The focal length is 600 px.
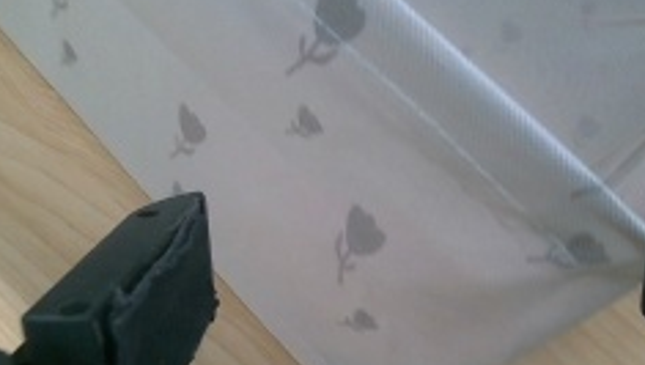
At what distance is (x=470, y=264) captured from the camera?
18.5cm

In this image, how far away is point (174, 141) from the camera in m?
0.279

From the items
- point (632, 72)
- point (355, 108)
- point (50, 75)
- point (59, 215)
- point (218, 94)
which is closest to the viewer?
point (355, 108)

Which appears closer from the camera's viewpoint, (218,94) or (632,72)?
(218,94)

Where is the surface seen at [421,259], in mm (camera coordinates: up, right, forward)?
(-26, 34, 199)

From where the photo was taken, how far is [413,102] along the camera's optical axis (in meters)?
0.170

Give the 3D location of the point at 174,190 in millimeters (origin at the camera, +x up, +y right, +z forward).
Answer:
(-4, -72, 302)

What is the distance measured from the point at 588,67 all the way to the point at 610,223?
301 mm

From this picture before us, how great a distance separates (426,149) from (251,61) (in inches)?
2.93

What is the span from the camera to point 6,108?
0.342 metres

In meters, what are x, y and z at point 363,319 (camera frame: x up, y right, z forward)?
(-0.055, 0.017, 0.239)

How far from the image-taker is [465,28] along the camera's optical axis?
1.521ft

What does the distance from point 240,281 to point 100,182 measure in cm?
9.8

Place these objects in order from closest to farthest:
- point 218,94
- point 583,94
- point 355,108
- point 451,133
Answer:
point 451,133 < point 355,108 < point 218,94 < point 583,94

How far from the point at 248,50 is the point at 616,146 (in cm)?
31.8

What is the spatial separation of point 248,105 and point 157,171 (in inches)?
3.88

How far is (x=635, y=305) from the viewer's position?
38.2 cm

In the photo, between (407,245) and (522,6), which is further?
(522,6)

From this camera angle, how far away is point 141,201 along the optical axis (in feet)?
1.085

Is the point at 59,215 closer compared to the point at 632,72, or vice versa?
the point at 59,215

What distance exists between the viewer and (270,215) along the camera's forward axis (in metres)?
0.251

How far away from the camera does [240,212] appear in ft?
0.879

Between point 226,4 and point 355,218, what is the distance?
8.6 cm
